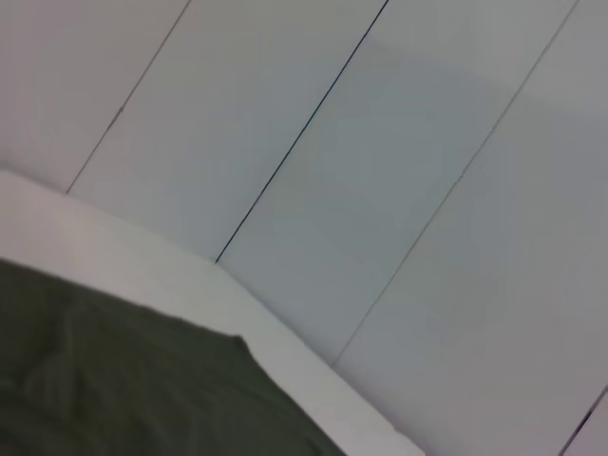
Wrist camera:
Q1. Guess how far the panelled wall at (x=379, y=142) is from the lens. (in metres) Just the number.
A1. 1.206

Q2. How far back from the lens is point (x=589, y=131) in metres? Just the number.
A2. 0.976

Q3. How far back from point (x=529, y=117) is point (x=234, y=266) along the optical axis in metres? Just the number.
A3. 0.267

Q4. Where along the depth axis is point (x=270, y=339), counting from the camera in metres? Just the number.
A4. 0.970

